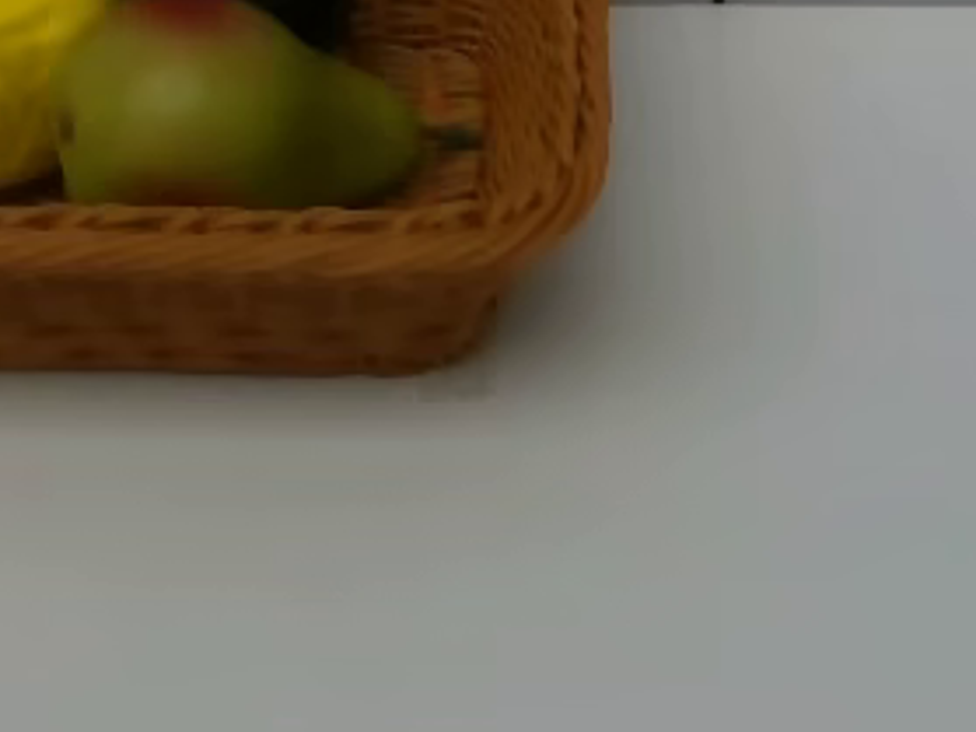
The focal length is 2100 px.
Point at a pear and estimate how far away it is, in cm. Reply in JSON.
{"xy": [190, 96], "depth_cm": 50.8}
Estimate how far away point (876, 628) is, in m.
0.488
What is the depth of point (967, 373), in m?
0.549
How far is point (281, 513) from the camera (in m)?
0.519
